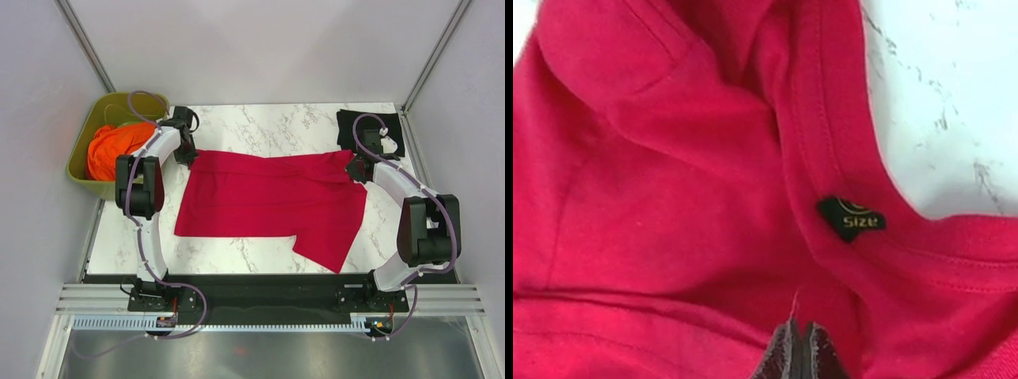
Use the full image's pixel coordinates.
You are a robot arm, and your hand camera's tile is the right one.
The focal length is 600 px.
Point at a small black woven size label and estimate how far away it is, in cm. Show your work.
Pixel: (851, 219)
Edge pixels: (842, 241), (855, 205)
Apparent size = sqrt((855 - 842)**2 + (241 - 205)**2) = 38 px
Physical size ~ 1.3 cm
Distance = focal length * physical size / apparent size = 600 * 1.3 / 38 = 20.5 cm
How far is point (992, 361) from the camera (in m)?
0.188
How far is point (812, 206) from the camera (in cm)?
19.5
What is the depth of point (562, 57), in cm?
18.3
